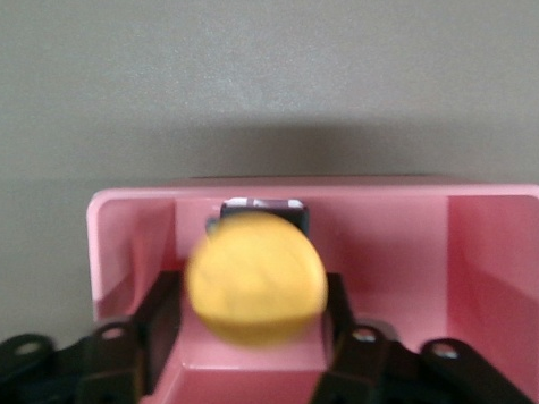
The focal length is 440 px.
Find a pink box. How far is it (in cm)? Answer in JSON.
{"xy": [483, 250], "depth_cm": 17.4}
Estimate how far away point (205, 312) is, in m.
0.13
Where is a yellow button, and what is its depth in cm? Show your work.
Position in the image: (257, 278)
Opposite edges: (207, 232), (304, 329)
Span in the image = sqrt((304 - 207)**2 + (329 - 232)**2) = 137 px
Actual span ~ 4.1 cm
Depth = focal length * actual span / span in the image = 440 * 4.1 / 137 = 13.2 cm
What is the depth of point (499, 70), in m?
0.20
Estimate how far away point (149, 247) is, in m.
0.17
